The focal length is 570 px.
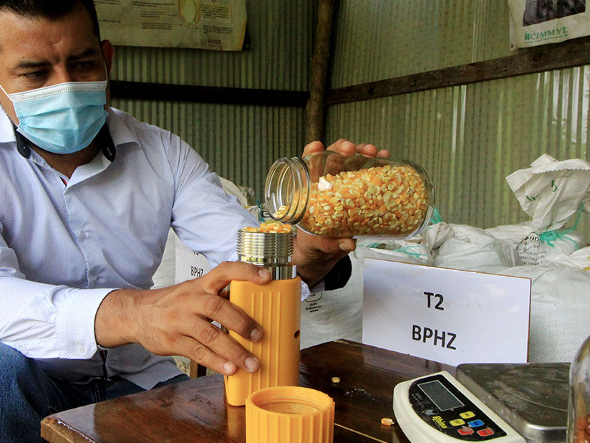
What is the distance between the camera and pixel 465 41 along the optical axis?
4039 mm

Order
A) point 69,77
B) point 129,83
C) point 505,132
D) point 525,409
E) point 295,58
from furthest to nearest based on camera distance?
point 295,58 > point 129,83 > point 505,132 > point 69,77 > point 525,409

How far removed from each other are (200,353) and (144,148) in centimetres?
90

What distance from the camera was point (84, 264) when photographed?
4.66 feet

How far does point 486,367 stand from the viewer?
0.96 metres

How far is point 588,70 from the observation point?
3.37 m

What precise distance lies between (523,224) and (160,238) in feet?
5.43

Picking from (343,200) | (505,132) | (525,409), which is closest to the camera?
(525,409)

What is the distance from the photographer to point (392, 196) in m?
1.11

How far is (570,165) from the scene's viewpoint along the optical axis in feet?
7.07

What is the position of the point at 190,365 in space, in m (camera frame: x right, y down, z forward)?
(-0.46, 0.63, 2.45)

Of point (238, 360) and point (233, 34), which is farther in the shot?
point (233, 34)

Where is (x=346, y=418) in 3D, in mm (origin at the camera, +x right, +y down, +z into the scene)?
(78, 299, 869)

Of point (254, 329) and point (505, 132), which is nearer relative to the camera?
point (254, 329)

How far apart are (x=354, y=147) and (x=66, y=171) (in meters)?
0.78

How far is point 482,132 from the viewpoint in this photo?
3.97 m

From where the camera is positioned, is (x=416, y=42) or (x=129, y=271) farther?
(x=416, y=42)

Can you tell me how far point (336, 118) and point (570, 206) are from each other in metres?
3.18

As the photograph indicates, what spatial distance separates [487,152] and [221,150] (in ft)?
7.38

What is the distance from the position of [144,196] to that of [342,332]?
2.68 feet

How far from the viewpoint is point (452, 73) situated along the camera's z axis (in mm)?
4101

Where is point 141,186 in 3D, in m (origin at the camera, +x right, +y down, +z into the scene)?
(-0.43, -0.10, 1.56)

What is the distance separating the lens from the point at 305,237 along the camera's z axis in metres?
1.24
